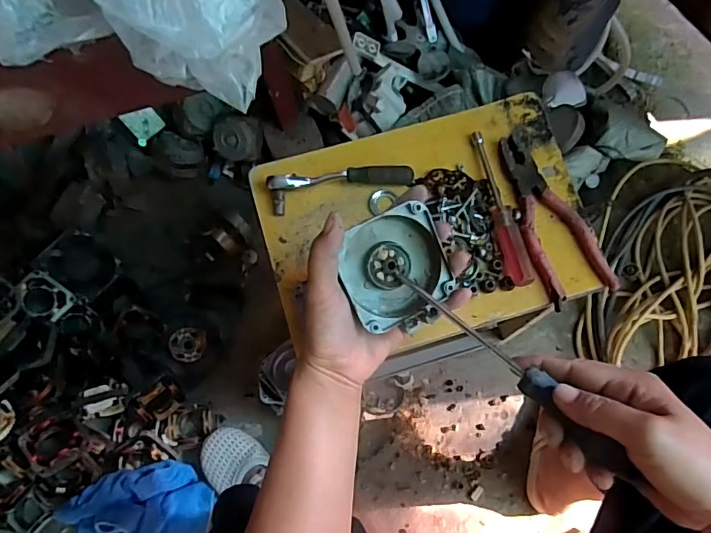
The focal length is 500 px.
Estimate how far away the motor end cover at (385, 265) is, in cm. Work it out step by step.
Edges: (372, 216), (419, 323)
Real size parallel to the image plane ≈ 9.0 cm
Apparent size = √((419 − 372)² + (323 − 216)²) = 117 px
Distance = focal length × real size / apparent size = 500 × 9.0 / 117 = 38.5 cm
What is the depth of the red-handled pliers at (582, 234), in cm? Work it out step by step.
Edges: (503, 138), (619, 287)
Real size parallel to the image plane ≈ 19.8 cm
Apparent size = √((619 − 503)² + (287 − 138)²) = 189 px
Distance = focal length × real size / apparent size = 500 × 19.8 / 189 = 52.4 cm
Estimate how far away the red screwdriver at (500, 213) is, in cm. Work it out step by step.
Edges: (472, 133), (523, 287)
Real size parallel to the image plane ≈ 17.1 cm
Apparent size = √((523 − 472)² + (287 − 133)²) = 162 px
Distance = focal length × real size / apparent size = 500 × 17.1 / 162 = 52.8 cm
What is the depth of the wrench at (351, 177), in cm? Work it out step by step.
Edges: (272, 201), (412, 168)
Real size parallel to the image plane ≈ 15.1 cm
Apparent size = √((412 − 272)² + (201 − 168)²) = 144 px
Distance = focal length × real size / apparent size = 500 × 15.1 / 144 = 52.4 cm
